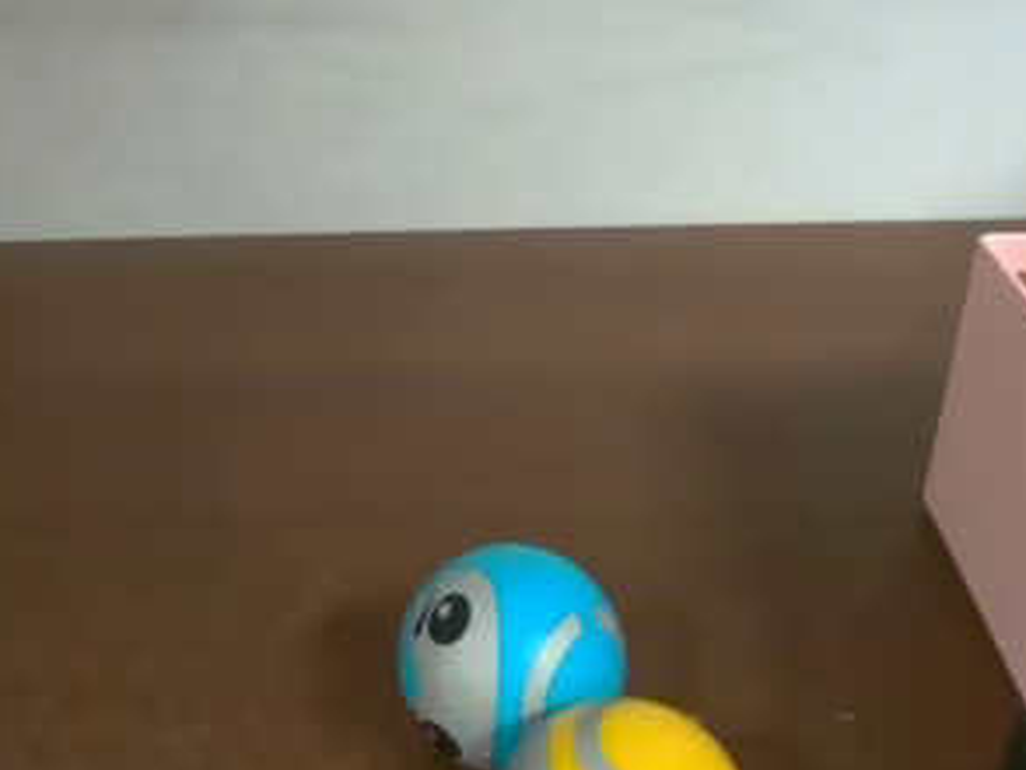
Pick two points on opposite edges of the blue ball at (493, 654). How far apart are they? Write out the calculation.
Physical size ≈ 5.7 cm
Opposite edges: (409, 709), (598, 587)
Size in pixels = √((598 − 409)² + (709 − 587)²) = 225 px
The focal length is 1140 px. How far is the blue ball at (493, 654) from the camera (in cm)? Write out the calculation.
Distance = focal length × physical size / size in pixels = 1140 × 5.7 / 225 = 28.9 cm
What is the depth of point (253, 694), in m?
0.334
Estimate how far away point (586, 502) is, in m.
0.411
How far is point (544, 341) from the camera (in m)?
0.513
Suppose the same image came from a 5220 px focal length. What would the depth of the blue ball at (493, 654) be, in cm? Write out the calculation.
Distance = focal length × physical size / size in pixels = 5220 × 5.7 / 225 = 132.2 cm
